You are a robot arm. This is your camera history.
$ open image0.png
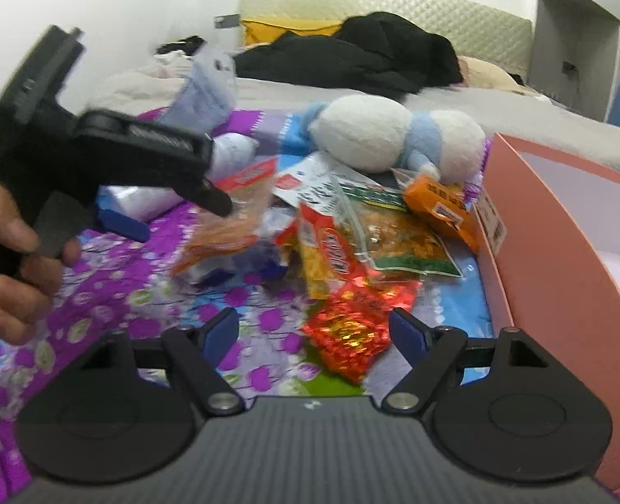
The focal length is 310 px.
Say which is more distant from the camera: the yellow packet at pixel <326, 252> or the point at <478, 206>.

The point at <478, 206>

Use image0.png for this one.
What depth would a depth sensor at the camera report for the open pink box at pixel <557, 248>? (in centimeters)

14.0 cm

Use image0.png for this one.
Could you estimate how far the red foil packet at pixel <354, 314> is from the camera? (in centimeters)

20.4 cm

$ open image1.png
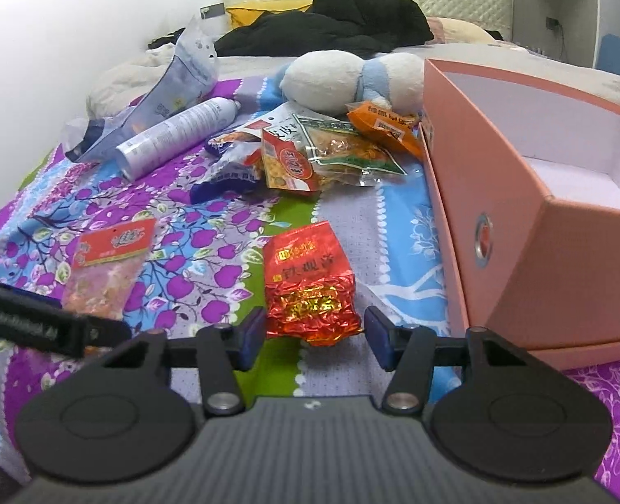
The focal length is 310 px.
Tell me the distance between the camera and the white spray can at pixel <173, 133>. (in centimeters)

38.8 cm

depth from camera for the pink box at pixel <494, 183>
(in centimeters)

11.8 cm

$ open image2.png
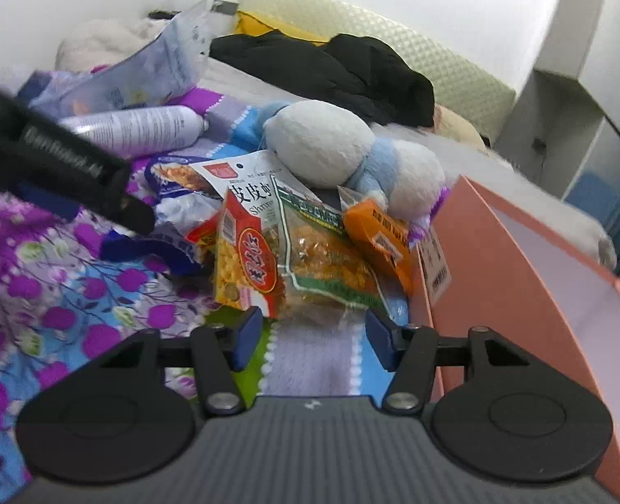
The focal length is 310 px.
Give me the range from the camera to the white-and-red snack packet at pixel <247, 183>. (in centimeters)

30.4 cm

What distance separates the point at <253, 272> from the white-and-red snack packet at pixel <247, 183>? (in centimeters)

13.0 cm

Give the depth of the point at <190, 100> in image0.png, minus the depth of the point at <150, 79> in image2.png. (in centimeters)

4.6 cm

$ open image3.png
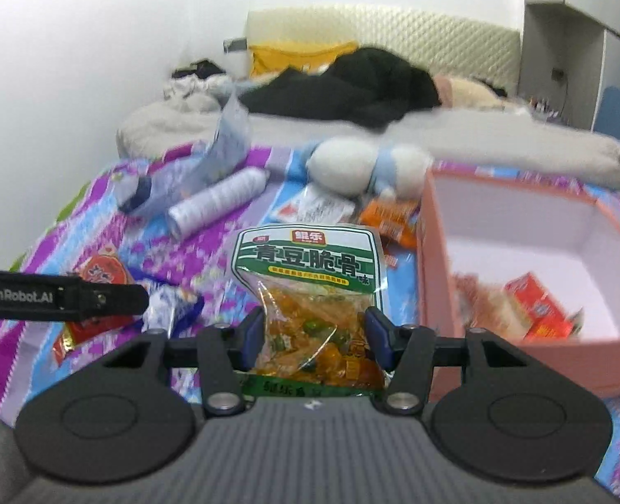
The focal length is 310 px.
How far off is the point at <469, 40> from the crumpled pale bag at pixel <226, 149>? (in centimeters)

182.3 cm

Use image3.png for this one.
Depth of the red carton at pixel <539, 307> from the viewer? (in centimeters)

30.5 cm

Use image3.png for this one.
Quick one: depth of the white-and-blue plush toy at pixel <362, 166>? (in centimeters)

50.8 cm

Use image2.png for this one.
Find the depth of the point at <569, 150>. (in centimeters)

137.0 cm

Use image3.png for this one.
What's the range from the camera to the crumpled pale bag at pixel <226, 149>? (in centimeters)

52.7 cm

